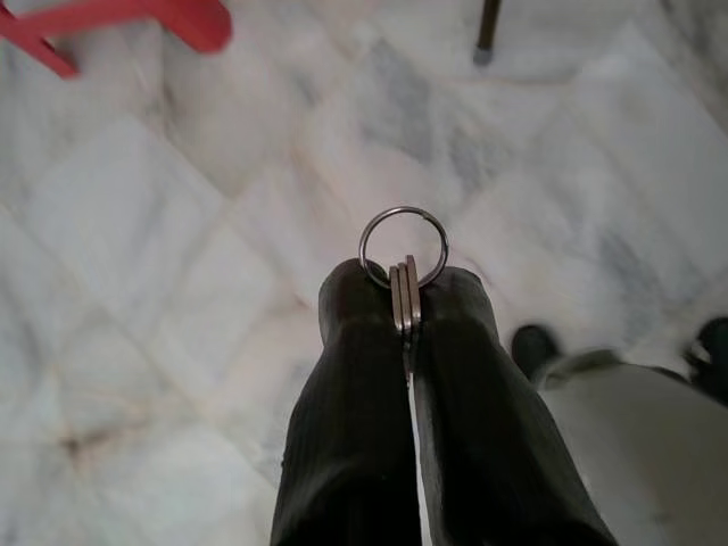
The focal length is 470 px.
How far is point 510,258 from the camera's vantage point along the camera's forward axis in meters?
0.636

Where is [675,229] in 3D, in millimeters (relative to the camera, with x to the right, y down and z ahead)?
(398, -56, 591)

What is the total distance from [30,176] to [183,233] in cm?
36.5

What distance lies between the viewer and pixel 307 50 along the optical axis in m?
0.702

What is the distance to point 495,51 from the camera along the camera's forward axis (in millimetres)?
639

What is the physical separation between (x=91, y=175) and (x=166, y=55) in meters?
0.255

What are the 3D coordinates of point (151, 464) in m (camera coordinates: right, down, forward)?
(-0.372, 0.331, 0.788)

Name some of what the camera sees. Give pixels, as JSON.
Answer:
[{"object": "keys", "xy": [404, 246]}]

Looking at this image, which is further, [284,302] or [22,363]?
[22,363]

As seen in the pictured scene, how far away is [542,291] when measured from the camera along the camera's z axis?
2.056 ft

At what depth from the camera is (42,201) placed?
0.854 metres

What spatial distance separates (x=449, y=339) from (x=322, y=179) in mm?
651

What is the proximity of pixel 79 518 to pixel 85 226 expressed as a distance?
0.529 metres

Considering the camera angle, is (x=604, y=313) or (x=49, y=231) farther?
(x=49, y=231)

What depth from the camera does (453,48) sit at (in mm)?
651

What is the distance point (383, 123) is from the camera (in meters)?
0.676

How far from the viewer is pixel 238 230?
2.409 feet

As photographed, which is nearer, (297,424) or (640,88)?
(297,424)
